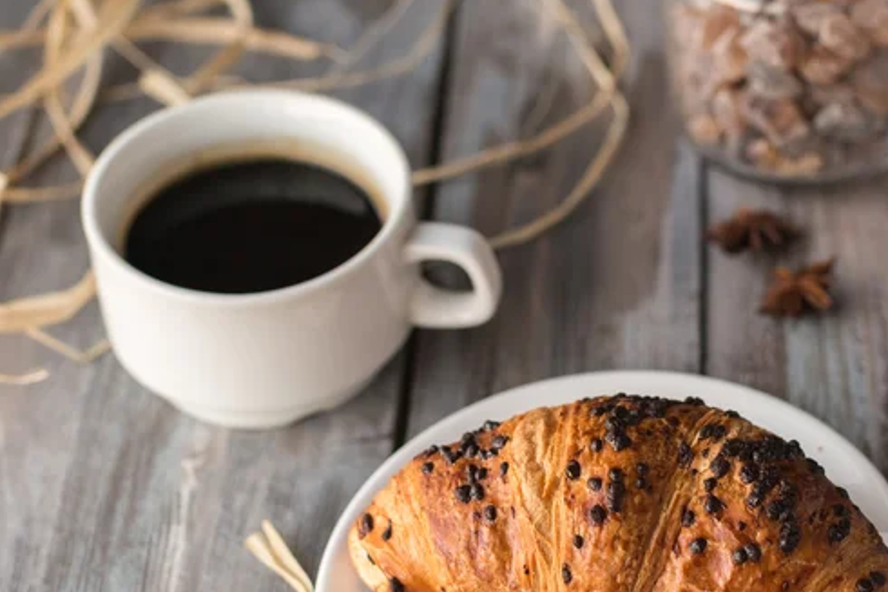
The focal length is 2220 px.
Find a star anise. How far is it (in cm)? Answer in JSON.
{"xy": [752, 232], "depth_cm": 59.7}
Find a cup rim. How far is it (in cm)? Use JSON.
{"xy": [191, 111], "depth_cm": 56.4}
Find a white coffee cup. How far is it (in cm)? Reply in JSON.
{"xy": [281, 323], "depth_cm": 52.2}
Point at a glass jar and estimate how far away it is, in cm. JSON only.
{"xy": [801, 4], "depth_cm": 58.0}
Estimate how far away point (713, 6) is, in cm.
59.4
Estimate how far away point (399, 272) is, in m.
0.544
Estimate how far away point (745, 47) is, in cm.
58.6
